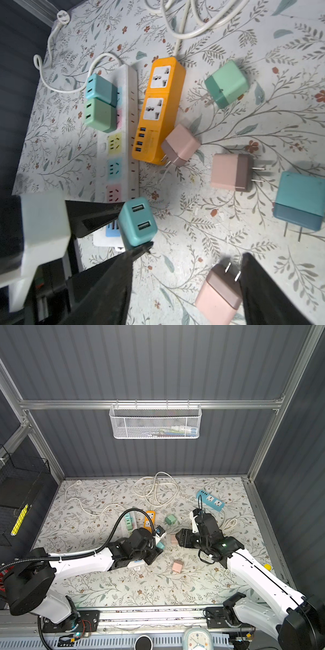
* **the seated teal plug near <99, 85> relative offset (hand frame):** Left 0.150 m, up 0.054 m, forward 0.262 m
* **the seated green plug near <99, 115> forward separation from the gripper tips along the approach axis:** 0.230 m
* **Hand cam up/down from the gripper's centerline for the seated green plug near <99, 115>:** Up
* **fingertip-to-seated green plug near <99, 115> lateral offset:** Left 0.145 m
